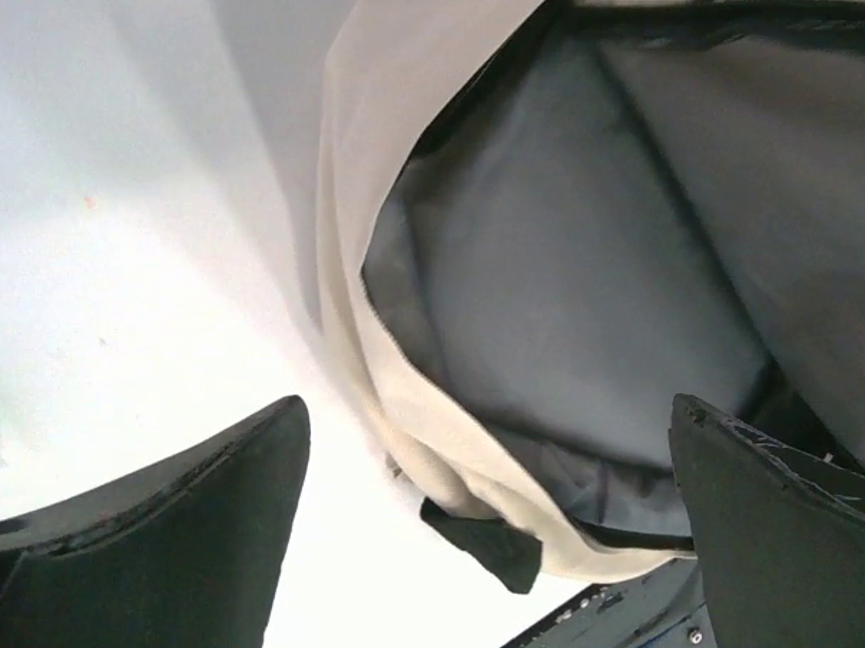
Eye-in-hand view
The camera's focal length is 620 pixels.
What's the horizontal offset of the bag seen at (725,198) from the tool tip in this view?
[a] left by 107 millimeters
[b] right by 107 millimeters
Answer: b
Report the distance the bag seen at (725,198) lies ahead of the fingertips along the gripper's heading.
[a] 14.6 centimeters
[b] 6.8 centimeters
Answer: a
